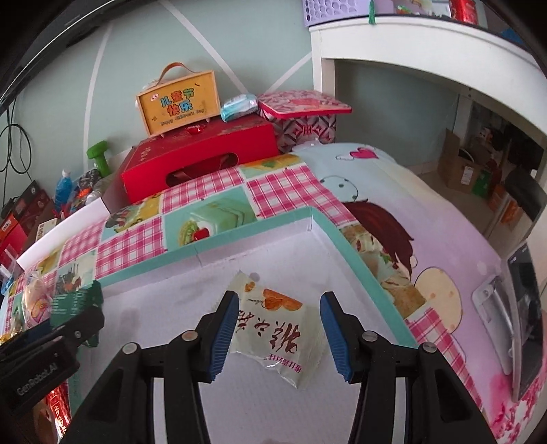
When you look at this photo, can you tell me which of the two, the pale packet located at 277,328 or point 409,101, is positioned farther away from the camera that took it?
point 409,101
When you look at this photo, can you tell me which of the two, point 429,94 or point 242,377, is positioned farther away from the camera that took it?
point 429,94
When you look at this photo, can you tell me which of the two, point 451,219 or point 319,74, is positioned farther away from the camera that took it?
point 319,74
When you look at this photo, can you tell me which of the two, point 401,102 or point 261,332, is positioned farther away from the camera that took it?
point 401,102
Estimate the distance that separates the pale packet located at 277,328 and point 429,94. No need to be exact.
about 51in
Estimate the real-world distance between point 261,332 and point 401,102. No need to be exact.
about 42in
